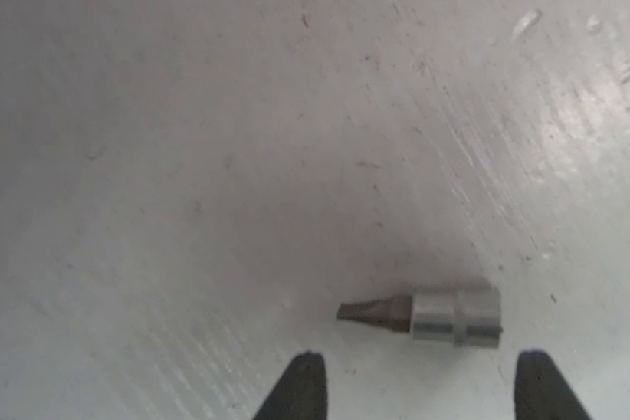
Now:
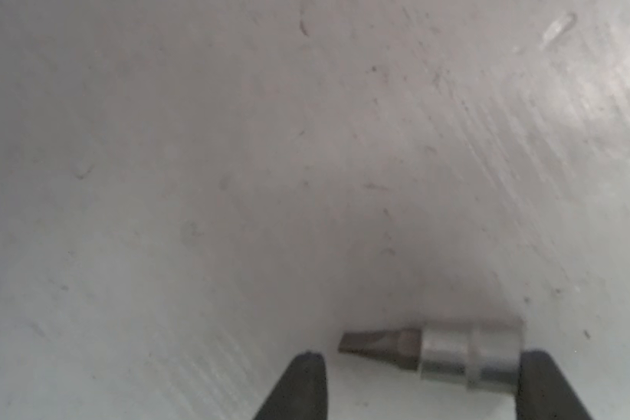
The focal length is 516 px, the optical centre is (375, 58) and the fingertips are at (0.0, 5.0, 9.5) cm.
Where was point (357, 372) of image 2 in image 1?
[348, 341]
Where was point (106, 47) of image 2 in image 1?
[123, 36]
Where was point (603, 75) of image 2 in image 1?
[564, 64]
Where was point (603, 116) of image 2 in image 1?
[565, 100]
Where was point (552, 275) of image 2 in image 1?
[523, 244]
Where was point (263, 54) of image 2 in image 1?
[267, 43]
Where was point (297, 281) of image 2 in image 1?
[293, 254]
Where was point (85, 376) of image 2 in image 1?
[84, 354]
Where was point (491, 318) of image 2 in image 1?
[471, 283]
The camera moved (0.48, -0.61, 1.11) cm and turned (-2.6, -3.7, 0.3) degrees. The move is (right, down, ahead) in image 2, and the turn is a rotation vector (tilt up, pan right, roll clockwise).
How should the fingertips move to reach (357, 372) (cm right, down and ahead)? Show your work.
Same point in image 1: (348, 341)
Lens distortion: small
With the camera's turn undone = (348, 341) rotated by (2.6, 3.7, -0.3) degrees = (383, 311)
Shift in y = 311 - 372 = -61 px
Pixels from centre = 311 - 58 = 253 px
Depth = (focal length * move down - pixels from centre * move ahead) / shift = (516 * (-0.61) - 253 * 1.11) / (-61) = (-314.76 - 280.83) / (-61) = -595.59 / (-61) = 9.8 cm
Right of the camera ~ -0.4 cm
Down from the camera ~ 5.6 cm
Offset = (right, down, depth) - fingertips = (-0.4, 5.6, 9.8) - (0.0, 5.0, 9.5) = (-0.4, 0.6, 0.3) cm
Between the fingers? yes
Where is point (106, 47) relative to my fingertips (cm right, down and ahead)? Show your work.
Same point in image 1: (123, 36)
Lens distortion: small
With the camera's turn undone = (123, 36) rotated by (2.6, 3.7, -0.3) degrees = (162, 15)
Shift in x = 162 - 106 = 56 px
Pixels from centre = 162 - 375 = -213 px
Depth = (focal length * move right - pixels from centre * move ahead) / shift = (516 * 0.48 - (-213) * 1.11) / 56 = (247.68 - (-236.43)) / 56 = 484.11 / 56 = 8.6 cm
Right of the camera = (x - centre x) * depth / focal length = (106 - 375) * 8.6 / 516 = -4.5 cm
Down from the camera = (y - centre y) * depth / focal length = (47 - 58) * 8.6 / 516 = -0.2 cm
Offset = (right, down, depth) - fingertips = (-4.5, -0.2, 8.6) - (0.0, 5.0, 9.5) = (-4.5, -5.2, -0.9) cm
Between the fingers? no
